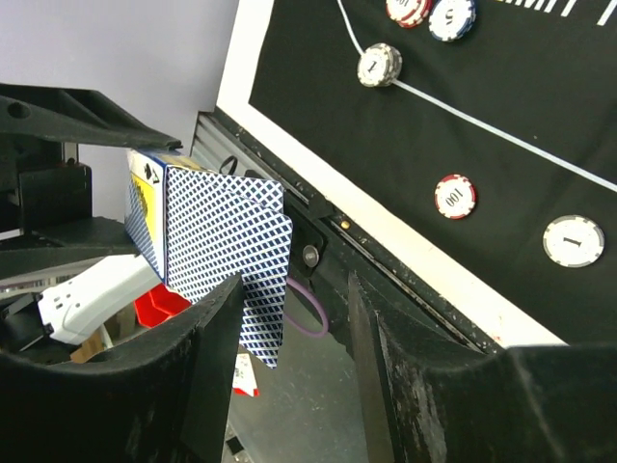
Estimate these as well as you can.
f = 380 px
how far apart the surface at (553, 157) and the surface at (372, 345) They're about 289 mm apart.
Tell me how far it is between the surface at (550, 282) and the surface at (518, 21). roughly 218 mm
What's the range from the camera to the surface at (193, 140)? I'd estimate 740 mm.
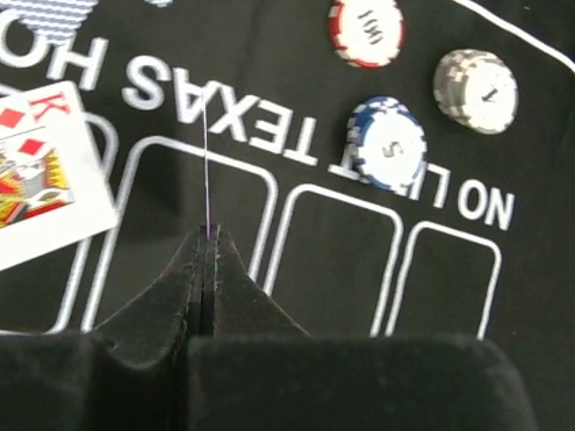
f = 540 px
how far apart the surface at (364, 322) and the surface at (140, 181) They're about 141 mm apart.
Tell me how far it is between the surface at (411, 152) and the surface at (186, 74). roughly 118 mm
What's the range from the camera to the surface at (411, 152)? I'd estimate 272 mm.
